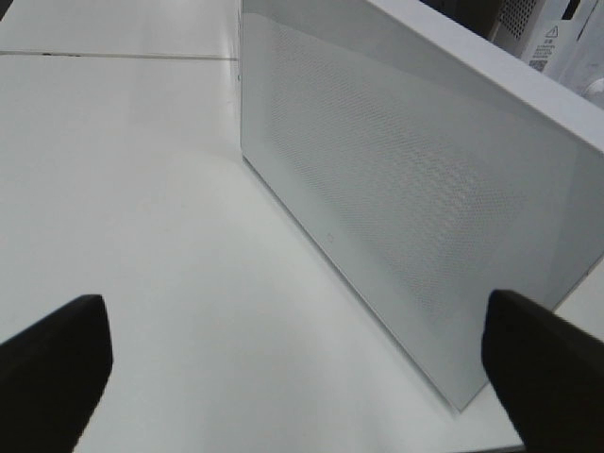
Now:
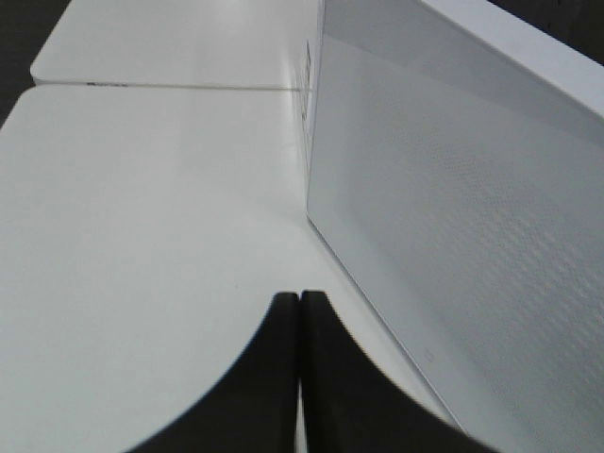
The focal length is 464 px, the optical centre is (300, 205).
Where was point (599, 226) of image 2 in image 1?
[406, 96]
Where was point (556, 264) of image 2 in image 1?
[390, 132]
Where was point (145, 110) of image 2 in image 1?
[97, 75]
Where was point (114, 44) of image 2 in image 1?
[65, 21]
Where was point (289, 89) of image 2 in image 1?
[227, 58]
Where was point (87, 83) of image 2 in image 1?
[43, 53]
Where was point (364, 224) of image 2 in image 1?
[282, 146]
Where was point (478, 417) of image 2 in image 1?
[365, 277]
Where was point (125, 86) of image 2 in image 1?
[77, 55]
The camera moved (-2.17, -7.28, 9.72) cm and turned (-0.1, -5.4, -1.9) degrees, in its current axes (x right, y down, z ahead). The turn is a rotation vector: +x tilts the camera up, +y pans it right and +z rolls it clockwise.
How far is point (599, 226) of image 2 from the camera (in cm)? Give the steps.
Same point in image 1: (406, 96)
Lens distortion: small
Corrected for the turn = (406, 96) rotated by (0.1, 5.4, 1.9) degrees = (457, 97)
Parallax in x = 457 - 599 = -142 px
Pixels from centre = 457 - 300 = 157 px
Depth = (focal length * move right - pixels from centre * move ahead) / parallax = (464 * (-2.17) - 157 * 9.72) / (-142) = (-1006.88 - 1526.04) / (-142) = -2532.92 / (-142) = 17.8 cm
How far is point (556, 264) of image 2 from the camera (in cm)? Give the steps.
Same point in image 1: (390, 132)
Lens distortion: small
Corrected for the turn = (390, 132) rotated by (0.1, 5.4, 1.9) degrees = (439, 133)
Parallax in y = 133 - 264 = -131 px
Pixels from centre = 133 - 205 = -72 px
Depth = (focal length * move down - pixels from centre * move ahead) / parallax = (464 * (-7.28) - (-72) * 9.72) / (-131) = (-3377.92 - (-699.84)) / (-131) = -2678.08 / (-131) = 20.4 cm
